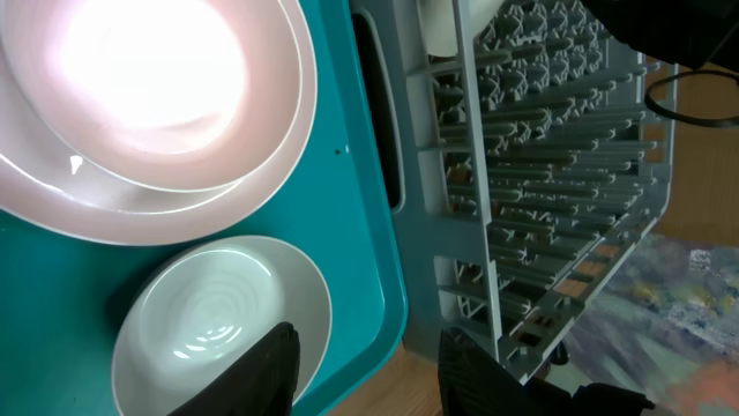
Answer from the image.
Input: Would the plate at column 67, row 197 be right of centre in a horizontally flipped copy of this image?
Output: yes
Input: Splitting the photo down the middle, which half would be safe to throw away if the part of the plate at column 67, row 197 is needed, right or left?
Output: right
